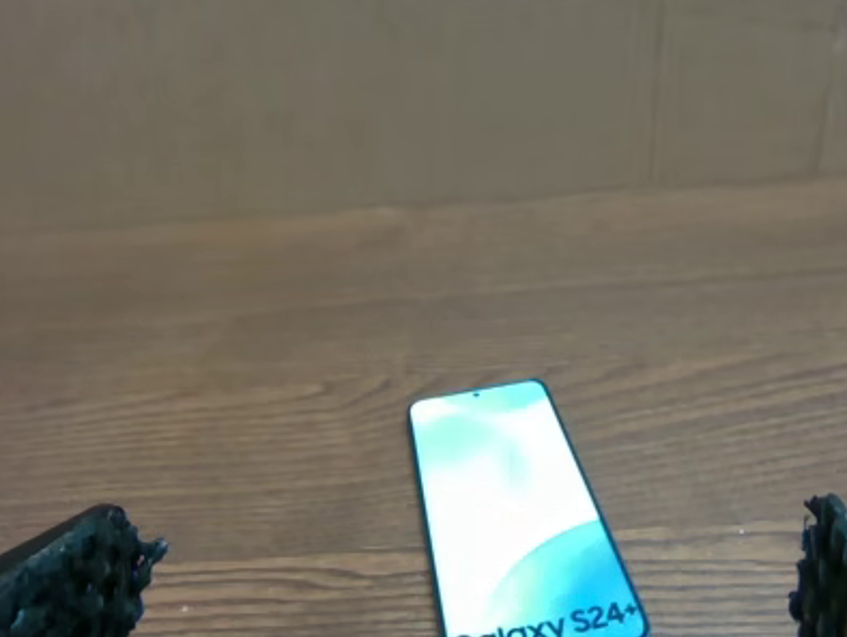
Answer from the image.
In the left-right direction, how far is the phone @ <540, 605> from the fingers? right 2.5 centimetres
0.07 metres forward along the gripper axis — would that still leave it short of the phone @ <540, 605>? yes
